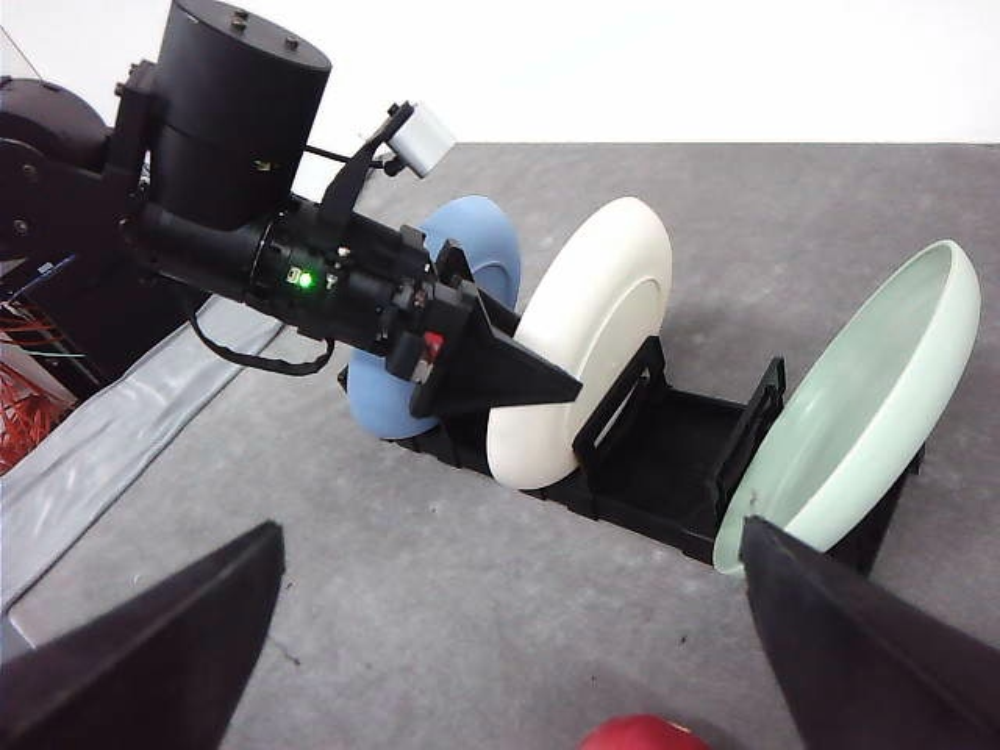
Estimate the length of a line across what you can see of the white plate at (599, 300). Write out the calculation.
True size ≈ 18.4 cm
Opposite edges: (494, 477), (656, 215)
Size in pixels = √((656 - 494)² + (477 - 215)²) = 308 px
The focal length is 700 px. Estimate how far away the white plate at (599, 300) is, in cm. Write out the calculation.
Depth = focal length · true size / size in pixels = 700 · 18.4 / 308 = 41.8 cm
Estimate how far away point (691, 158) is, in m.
0.784
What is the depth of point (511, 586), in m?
0.471
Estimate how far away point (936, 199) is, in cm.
59.6
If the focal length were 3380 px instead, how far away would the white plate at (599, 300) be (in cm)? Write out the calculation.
Depth = focal length · true size / size in pixels = 3380 · 18.4 / 308 = 201.9 cm
